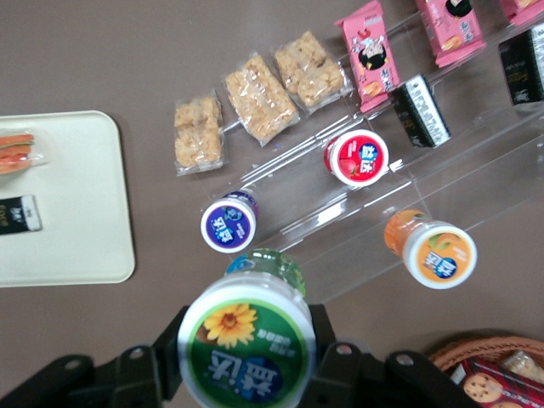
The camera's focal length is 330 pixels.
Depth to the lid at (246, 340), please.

11.9 cm

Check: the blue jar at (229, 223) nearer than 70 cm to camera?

yes

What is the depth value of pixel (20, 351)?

55.5 cm

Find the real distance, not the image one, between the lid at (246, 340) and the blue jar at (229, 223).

21.5 cm

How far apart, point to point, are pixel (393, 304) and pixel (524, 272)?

20.6 cm

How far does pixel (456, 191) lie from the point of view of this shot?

48.4 cm

